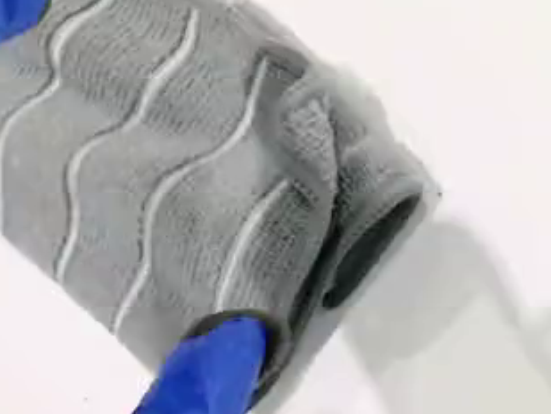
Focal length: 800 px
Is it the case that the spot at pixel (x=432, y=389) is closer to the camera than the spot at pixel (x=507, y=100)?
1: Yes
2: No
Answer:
2: No
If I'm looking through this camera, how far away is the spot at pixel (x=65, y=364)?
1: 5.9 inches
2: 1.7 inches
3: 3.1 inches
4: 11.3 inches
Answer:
4: 11.3 inches
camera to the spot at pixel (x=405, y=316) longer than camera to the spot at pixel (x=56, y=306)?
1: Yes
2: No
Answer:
2: No
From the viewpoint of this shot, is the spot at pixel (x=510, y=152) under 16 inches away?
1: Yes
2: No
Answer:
1: Yes
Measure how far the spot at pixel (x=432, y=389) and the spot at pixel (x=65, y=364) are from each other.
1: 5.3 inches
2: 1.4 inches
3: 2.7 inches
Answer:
1: 5.3 inches
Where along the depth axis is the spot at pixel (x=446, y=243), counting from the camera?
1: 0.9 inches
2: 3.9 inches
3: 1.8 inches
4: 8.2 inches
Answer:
4: 8.2 inches
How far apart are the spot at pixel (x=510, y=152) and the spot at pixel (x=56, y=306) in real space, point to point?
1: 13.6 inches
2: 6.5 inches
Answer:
2: 6.5 inches
